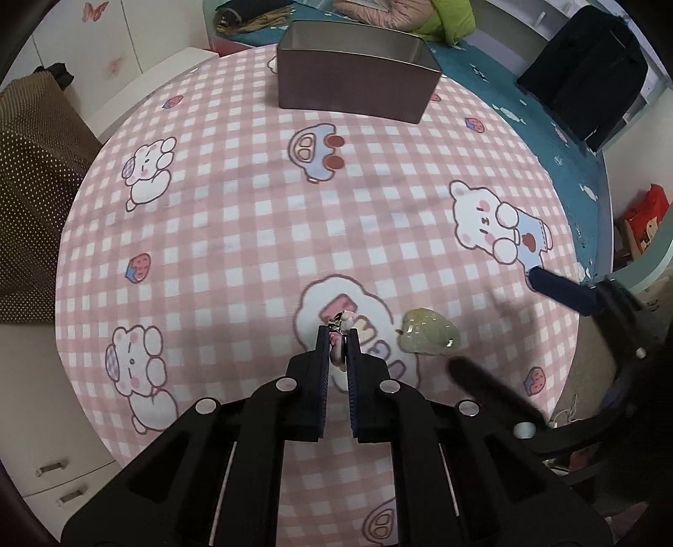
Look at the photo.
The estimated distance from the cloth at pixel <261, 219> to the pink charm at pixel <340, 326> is 9.6 cm.
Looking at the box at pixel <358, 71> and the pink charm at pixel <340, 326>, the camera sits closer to the pink charm.
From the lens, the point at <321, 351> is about 10.0 cm away.
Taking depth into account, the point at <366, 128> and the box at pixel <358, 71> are 5.6 cm apart.
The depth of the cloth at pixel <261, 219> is 17.2 cm.
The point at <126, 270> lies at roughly 14.9 cm from the camera.
